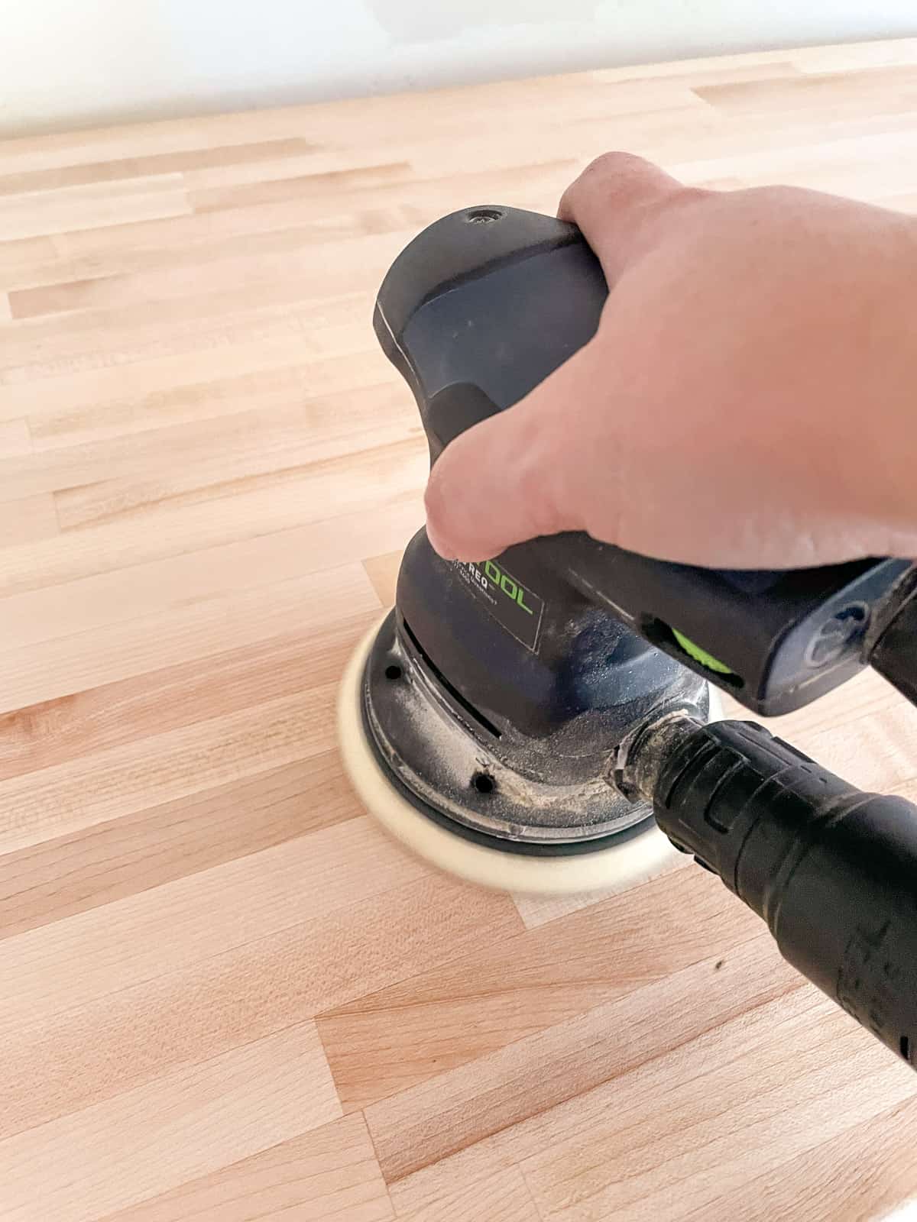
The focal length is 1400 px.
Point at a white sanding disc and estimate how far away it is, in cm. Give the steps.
Position in the image: (466, 852)
Opposite edges: (341, 749), (623, 889)
Size in pixels = sqrt((623 - 341)^2 + (889 - 749)^2) = 315 px
Physical size: about 10.1 cm
Depth = focal length * physical size / size in pixels = 1400 * 10.1 / 315 = 44.9 cm
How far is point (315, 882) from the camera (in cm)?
44.1
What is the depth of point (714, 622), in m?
0.315
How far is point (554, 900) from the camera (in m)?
0.443
